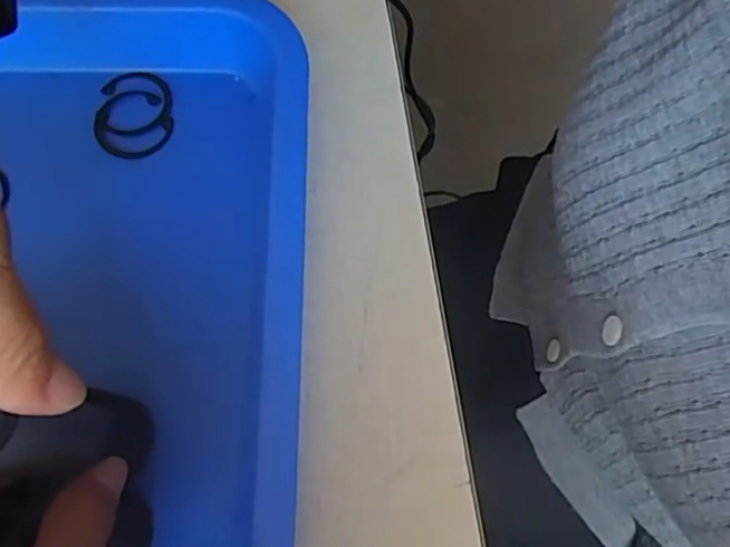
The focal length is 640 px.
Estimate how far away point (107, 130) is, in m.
0.299
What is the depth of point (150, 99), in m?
0.303
